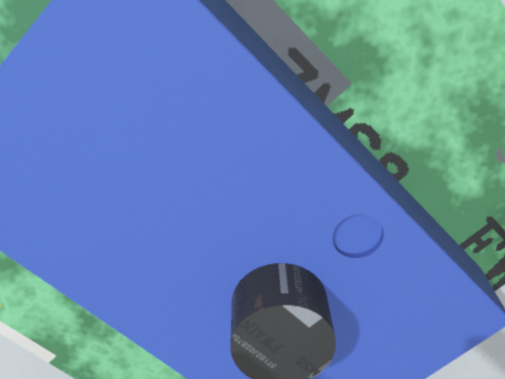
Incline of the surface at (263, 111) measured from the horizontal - 0°
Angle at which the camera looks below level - 64°
